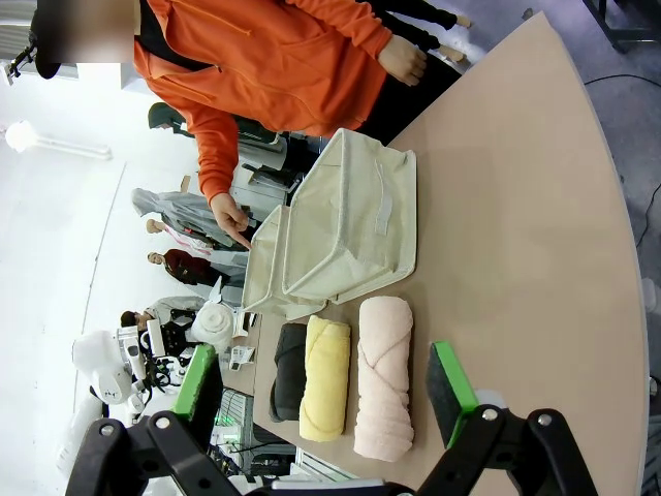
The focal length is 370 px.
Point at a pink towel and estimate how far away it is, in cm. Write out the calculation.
Position in the image: (383, 383)
Endpoints: (357, 377), (408, 380)
Span in the image = √((408 − 357)² + (380 − 377)²) = 51 px
Real span ≈ 6.8 cm
Depth = focal length × real span ÷ span in the image = 370 × 6.8 ÷ 51 = 49.3 cm
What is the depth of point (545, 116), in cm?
35.2
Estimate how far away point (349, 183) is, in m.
0.52
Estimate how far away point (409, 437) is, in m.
0.44
